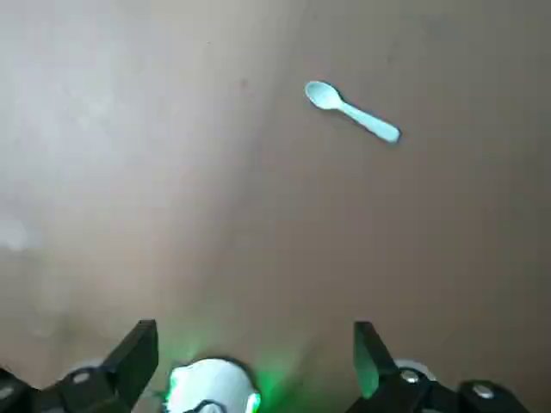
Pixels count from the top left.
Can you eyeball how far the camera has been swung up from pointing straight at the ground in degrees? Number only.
19
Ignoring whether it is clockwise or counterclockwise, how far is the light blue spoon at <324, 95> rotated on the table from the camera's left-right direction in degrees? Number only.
30
